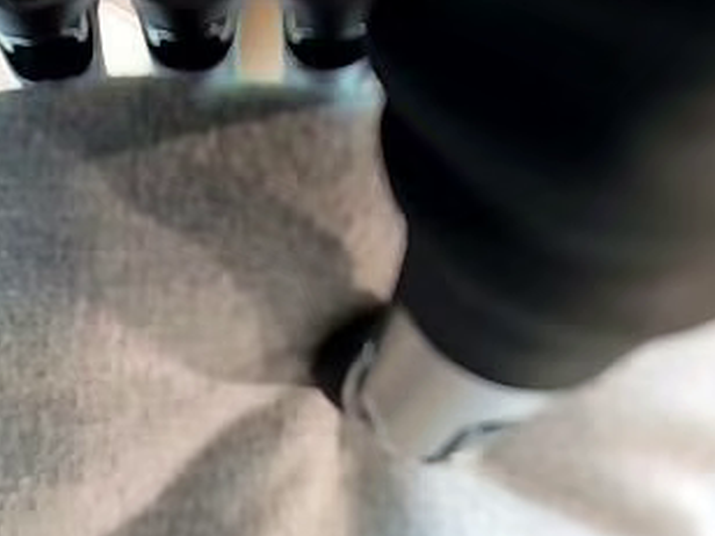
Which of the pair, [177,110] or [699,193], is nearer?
[699,193]

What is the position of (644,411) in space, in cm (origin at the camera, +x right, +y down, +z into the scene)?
(5.2, 2.7, 13.4)

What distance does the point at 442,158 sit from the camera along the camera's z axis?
65 millimetres

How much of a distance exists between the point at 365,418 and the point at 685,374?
61 millimetres

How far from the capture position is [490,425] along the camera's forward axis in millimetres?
105

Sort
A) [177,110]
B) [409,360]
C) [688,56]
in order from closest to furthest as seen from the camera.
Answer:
[688,56]
[409,360]
[177,110]

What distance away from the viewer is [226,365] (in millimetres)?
118

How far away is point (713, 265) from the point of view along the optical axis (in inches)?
2.45

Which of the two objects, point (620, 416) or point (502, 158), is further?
point (620, 416)

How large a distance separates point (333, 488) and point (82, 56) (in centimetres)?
8.0

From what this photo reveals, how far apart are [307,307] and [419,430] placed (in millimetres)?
30

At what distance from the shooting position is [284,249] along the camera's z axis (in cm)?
12.4

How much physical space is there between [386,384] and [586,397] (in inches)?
1.78

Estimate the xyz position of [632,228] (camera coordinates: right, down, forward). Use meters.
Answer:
(0.021, -0.003, 0.059)

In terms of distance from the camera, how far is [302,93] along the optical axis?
0.127m

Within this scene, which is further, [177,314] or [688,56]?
[177,314]

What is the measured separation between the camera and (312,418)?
123 mm

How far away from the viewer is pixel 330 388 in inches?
4.93

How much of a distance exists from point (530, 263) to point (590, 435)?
76mm

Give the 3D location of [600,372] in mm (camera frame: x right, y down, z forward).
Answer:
(27, 12, 82)

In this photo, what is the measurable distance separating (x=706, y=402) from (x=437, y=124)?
0.334ft

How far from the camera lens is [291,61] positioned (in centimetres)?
12.7

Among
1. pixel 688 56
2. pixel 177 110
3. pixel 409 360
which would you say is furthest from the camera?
pixel 177 110
